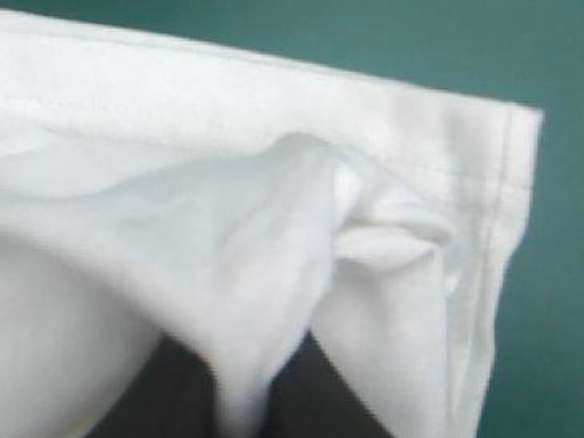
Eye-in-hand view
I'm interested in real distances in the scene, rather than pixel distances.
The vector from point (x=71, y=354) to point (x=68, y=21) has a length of 2.7 inches.
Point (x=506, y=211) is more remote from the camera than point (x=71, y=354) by 0.9 inches.
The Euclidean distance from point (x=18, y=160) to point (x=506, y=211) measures 3.7 inches.
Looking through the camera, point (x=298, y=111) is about 6.3 inches away.
